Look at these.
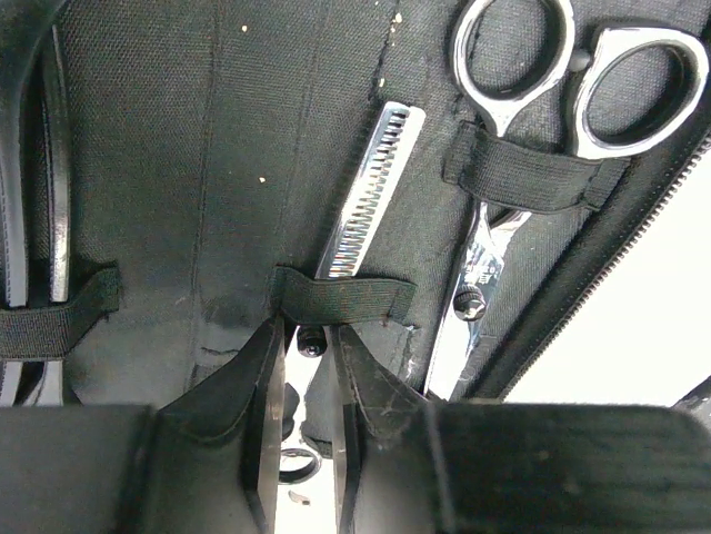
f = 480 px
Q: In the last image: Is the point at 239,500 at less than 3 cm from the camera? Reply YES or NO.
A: NO
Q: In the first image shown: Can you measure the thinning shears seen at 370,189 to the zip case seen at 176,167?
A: 4.6 cm
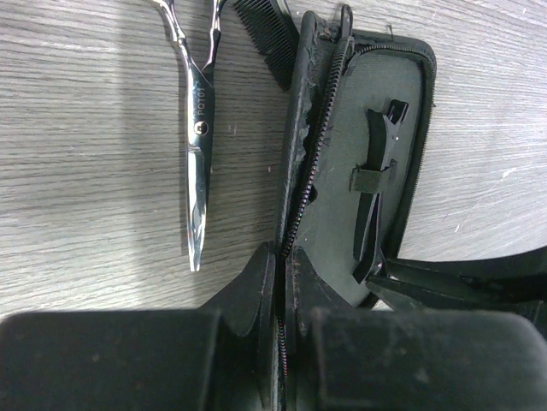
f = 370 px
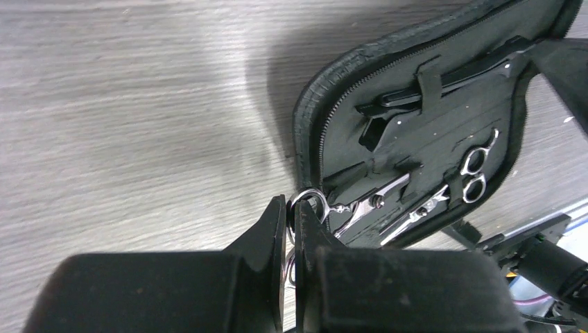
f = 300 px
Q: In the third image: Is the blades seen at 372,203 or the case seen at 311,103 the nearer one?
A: the case
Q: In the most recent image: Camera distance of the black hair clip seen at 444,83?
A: 18.9 cm
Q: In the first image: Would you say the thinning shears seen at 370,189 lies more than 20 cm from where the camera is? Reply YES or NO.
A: NO
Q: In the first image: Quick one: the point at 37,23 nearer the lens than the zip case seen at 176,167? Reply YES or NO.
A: YES
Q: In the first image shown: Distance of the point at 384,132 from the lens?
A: 11.0 cm
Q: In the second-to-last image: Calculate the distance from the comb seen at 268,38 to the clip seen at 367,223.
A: 13.2 cm
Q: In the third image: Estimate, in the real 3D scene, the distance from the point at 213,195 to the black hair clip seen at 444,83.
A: 15.9 cm
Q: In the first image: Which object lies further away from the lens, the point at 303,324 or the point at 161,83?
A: the point at 303,324
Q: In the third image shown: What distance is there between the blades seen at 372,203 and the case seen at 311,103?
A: 10.9 cm
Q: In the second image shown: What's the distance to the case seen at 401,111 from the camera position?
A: 22.5 cm
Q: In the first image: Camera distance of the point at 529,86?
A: 10.7 cm
